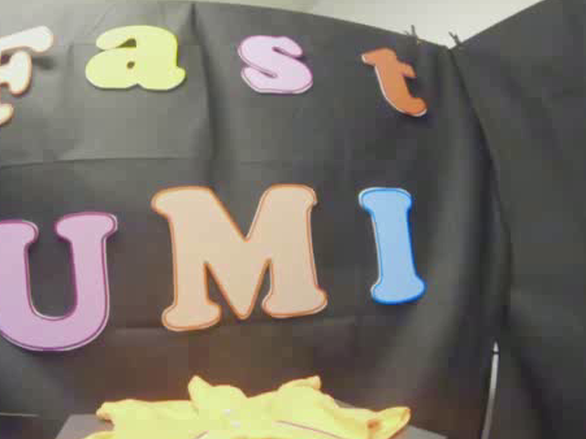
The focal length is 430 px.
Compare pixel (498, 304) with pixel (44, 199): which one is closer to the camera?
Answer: pixel (44, 199)
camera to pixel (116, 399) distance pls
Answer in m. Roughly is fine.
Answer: 0.69
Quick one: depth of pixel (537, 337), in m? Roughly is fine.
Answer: 0.93
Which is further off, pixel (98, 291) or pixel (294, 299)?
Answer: pixel (294, 299)
